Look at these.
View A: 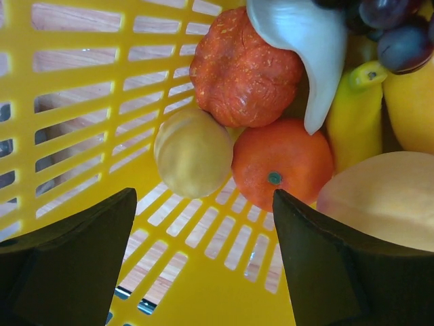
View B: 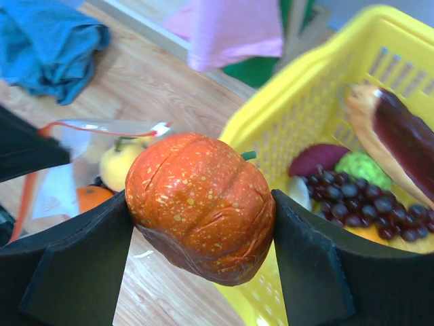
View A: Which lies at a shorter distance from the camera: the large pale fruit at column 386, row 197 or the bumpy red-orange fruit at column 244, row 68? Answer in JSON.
{"answer": "large pale fruit"}

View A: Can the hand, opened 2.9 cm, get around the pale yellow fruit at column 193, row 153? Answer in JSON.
{"answer": false}

